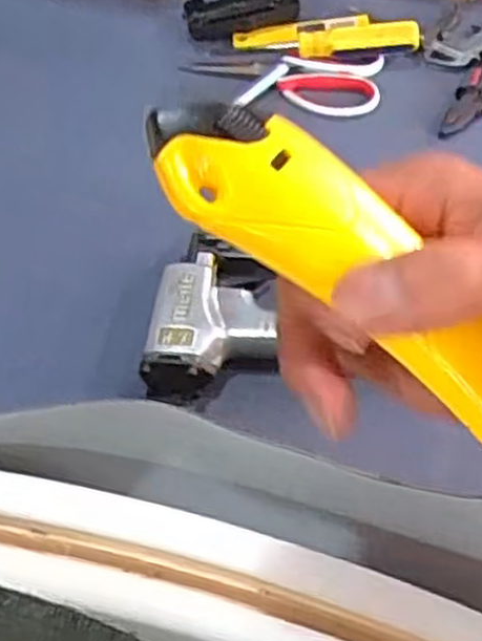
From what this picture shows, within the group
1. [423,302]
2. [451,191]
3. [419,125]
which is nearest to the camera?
[423,302]

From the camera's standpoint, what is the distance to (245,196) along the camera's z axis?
0.203 metres

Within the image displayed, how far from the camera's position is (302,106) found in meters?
0.723

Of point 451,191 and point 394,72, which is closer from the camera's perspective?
point 451,191

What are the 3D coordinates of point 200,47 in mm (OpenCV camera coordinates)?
(-39, -262, 767)

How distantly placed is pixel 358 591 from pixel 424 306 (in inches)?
6.67

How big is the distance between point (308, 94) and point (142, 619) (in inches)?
20.72

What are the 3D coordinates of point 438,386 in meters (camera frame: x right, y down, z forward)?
(0.055, 0.018, 0.222)

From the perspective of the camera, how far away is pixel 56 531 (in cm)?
35.0

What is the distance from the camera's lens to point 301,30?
76.7 centimetres

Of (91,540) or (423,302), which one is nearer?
(423,302)

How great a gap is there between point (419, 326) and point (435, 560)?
185 mm

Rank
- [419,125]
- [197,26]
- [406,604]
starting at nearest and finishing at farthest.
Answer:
1. [406,604]
2. [419,125]
3. [197,26]

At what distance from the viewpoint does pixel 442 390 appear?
22.2 centimetres

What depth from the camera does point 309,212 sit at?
20.6 centimetres

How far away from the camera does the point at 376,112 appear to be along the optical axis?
71.0 cm

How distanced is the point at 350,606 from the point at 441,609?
36 millimetres

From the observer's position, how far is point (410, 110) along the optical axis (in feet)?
2.320

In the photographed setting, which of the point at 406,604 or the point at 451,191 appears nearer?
the point at 451,191

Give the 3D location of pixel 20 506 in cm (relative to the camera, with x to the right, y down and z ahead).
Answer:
(-8.8, 7.4, 35.2)

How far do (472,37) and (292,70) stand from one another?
180mm

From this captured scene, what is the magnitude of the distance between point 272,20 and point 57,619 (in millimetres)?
617

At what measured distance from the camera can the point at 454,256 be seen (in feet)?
0.642
